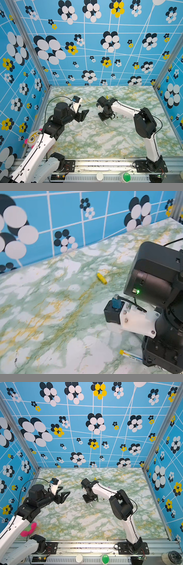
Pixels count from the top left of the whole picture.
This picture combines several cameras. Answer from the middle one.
In this image, is the surface at 104,206 over 1.4 metres away from the camera? (Y/N)
N
In this image, is the surface at 84,221 over 1.5 metres away from the camera? (Y/N)
N
In this image, is the little yellow cap at pixel 102,278 over 0.2 metres away from the camera? (Y/N)
Y
